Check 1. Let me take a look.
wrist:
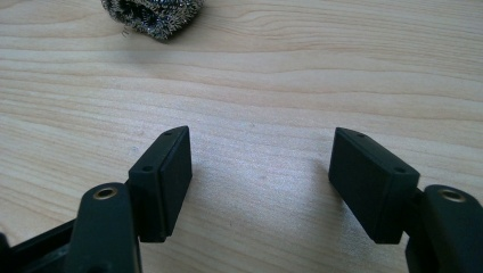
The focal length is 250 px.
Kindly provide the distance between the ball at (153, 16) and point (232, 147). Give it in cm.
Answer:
8.4 cm
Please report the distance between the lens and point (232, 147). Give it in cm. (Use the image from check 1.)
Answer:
11.5 cm
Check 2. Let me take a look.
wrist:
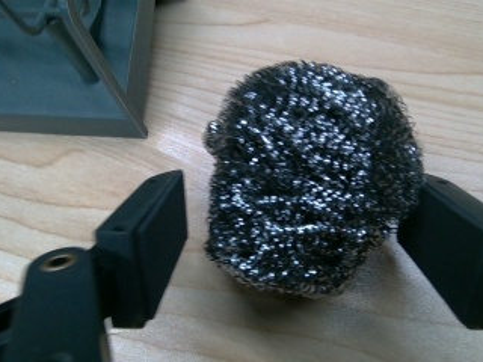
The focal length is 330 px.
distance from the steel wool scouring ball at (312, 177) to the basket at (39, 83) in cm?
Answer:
12.3 cm
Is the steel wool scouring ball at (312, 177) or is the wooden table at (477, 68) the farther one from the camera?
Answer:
the wooden table
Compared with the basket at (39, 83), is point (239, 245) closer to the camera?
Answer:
yes
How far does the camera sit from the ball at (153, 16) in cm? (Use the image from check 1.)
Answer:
13.3 cm
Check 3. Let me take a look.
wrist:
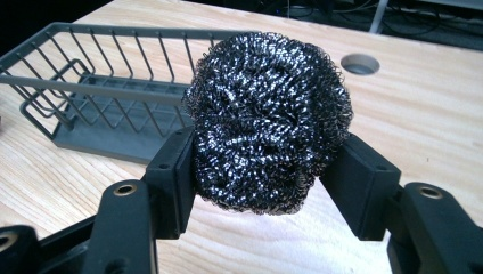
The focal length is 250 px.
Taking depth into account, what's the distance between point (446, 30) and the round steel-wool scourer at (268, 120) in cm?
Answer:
184.6 cm
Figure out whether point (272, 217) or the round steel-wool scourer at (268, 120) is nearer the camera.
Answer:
the round steel-wool scourer at (268, 120)
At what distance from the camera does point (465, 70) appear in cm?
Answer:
30.4 cm
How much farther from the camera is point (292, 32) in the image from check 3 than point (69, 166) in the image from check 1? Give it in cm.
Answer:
28.7 cm
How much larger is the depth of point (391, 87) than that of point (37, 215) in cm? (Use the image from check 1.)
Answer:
3.4 cm
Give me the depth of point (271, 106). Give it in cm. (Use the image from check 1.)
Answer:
12.6 cm
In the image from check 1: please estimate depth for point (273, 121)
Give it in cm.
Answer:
12.2 cm
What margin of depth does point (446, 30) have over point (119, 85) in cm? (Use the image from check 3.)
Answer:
109.8 cm
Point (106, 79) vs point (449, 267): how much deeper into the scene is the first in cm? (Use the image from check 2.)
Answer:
4.5 cm
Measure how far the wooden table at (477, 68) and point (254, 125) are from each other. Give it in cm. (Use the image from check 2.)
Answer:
11.6 cm
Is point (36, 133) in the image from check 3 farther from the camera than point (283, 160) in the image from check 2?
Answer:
yes
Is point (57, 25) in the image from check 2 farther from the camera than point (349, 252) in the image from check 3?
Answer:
no
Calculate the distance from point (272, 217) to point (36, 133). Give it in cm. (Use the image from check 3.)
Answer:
31.2 cm
